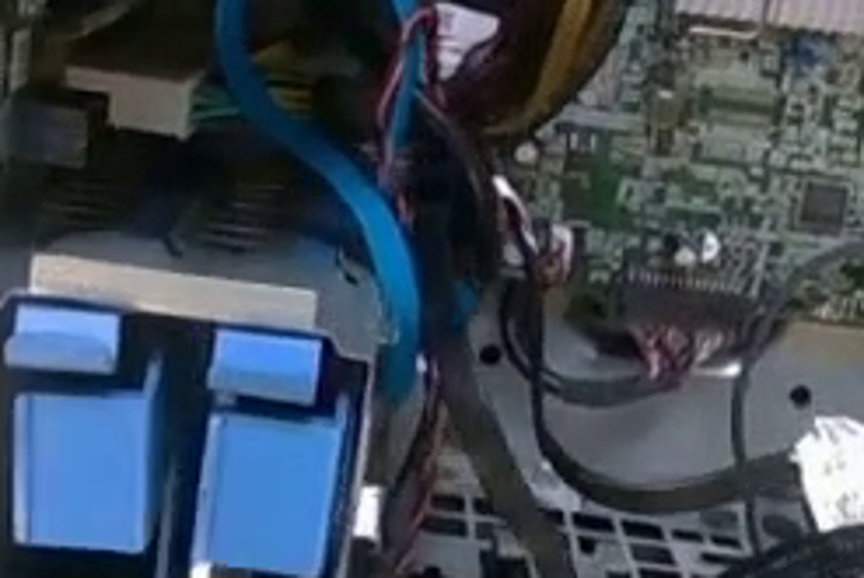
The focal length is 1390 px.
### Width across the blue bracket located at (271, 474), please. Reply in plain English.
Somewhere near 2.1 centimeters.

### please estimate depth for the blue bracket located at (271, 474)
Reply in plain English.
The depth is 21.5 centimeters.

